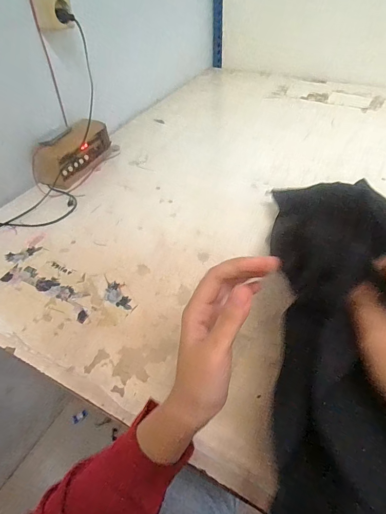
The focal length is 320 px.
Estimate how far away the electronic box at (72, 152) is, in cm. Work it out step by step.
Edge pixels: (34, 176), (108, 132)
Real size ≈ 20.3 cm
Apparent size = √((108 − 34)² + (176 − 132)²) = 86 px
Depth = focal length × real size / apparent size = 320 × 20.3 / 86 = 75.5 cm
